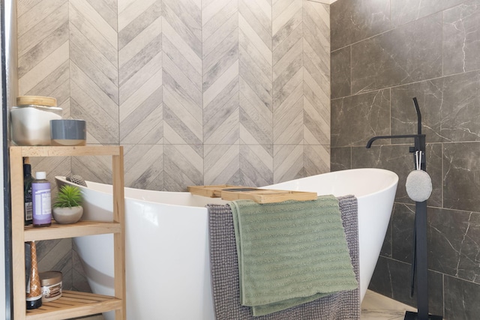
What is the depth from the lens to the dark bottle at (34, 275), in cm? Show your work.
Opposite edges: (34, 241), (34, 309)
Actual size across the view ~ 23.7 cm
Apparent size = 309 - 241 = 68 px
Focal length ~ 410 px
Depth = focal length * actual size / apparent size = 410 * 23.7 / 68 = 142.9 cm
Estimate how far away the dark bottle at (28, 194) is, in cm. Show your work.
Opposite edges: (28, 163), (29, 225)
Actual size across the view ~ 21.4 cm
Apparent size = sqrt((29 - 28)**2 + (225 - 163)**2) = 62 px
Depth = focal length * actual size / apparent size = 410 * 21.4 / 62 = 141.5 cm
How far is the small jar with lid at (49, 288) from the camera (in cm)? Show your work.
Opposite edges: (50, 270), (50, 301)
Actual size across the view ~ 11.4 cm
Apparent size = 301 - 270 = 31 px
Depth = focal length * actual size / apparent size = 410 * 11.4 / 31 = 150.8 cm
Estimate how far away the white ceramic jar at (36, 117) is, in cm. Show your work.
Opposite edges: (10, 117), (62, 117)
Actual size across the view ~ 18.1 cm
Apparent size = 62 - 10 = 52 px
Depth = focal length * actual size / apparent size = 410 * 18.1 / 52 = 142.7 cm
